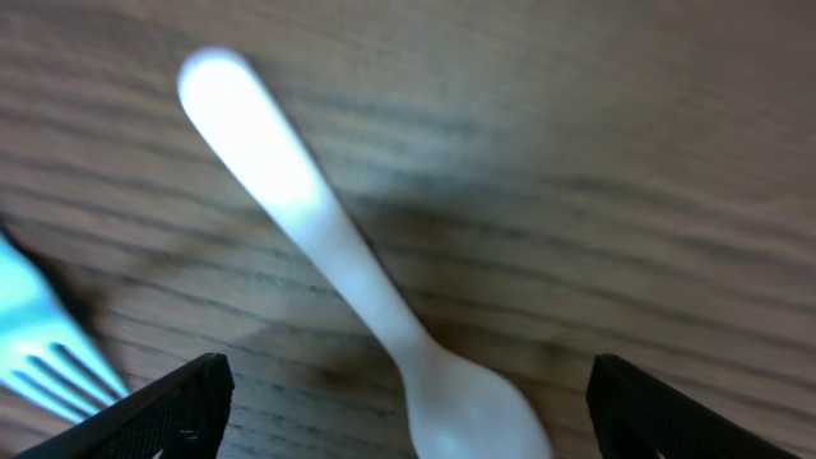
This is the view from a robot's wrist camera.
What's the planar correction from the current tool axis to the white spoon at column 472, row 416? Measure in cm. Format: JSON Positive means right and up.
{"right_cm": 1.9, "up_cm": -2.4}

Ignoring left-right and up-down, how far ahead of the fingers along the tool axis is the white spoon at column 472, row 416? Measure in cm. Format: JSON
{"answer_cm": 1.1}

